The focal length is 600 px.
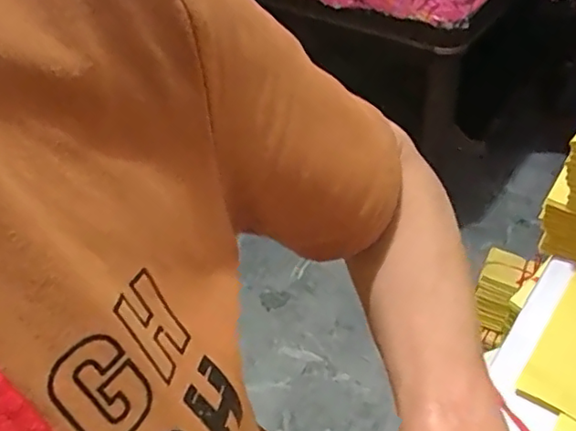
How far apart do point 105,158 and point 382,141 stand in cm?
17.4

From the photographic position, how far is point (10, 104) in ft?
0.532

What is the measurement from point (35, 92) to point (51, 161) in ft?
0.063

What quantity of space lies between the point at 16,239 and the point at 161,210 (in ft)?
0.168

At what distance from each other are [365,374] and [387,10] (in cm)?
88.3

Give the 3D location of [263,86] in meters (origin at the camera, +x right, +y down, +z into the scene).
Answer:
(-0.009, -0.051, 0.236)

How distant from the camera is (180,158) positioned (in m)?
0.207

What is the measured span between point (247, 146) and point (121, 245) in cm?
7.2

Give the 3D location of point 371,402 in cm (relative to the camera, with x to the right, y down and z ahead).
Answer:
(19.8, 44.1, 140.7)

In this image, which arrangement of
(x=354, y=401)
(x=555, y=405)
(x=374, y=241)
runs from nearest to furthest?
(x=374, y=241), (x=555, y=405), (x=354, y=401)

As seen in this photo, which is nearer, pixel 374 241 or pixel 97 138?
pixel 97 138

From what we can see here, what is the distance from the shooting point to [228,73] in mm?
215

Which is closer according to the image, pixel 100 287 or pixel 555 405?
pixel 100 287

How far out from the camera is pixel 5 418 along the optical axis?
5.90 inches

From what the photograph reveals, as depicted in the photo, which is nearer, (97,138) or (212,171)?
(97,138)

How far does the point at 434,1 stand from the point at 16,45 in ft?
3.839

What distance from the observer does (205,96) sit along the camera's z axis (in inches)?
8.26

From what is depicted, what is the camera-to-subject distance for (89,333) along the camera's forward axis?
16.9 centimetres

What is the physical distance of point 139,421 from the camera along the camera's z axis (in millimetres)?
176

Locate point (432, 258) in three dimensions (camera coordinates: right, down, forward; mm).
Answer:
(78, 23, 317)

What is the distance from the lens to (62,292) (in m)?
0.165

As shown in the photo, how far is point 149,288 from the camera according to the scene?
19.2 centimetres

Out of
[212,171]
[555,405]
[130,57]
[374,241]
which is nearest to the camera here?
[130,57]
